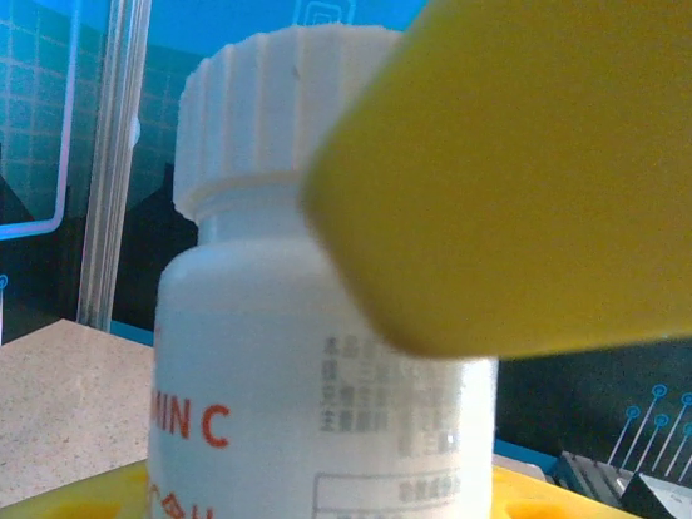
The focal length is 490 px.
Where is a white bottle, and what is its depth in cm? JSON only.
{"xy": [319, 458], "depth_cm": 5.1}
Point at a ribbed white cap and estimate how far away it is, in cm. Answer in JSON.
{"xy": [260, 103], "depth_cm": 5.7}
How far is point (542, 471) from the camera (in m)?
0.66
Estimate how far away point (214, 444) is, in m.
0.05
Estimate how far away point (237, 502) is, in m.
0.05
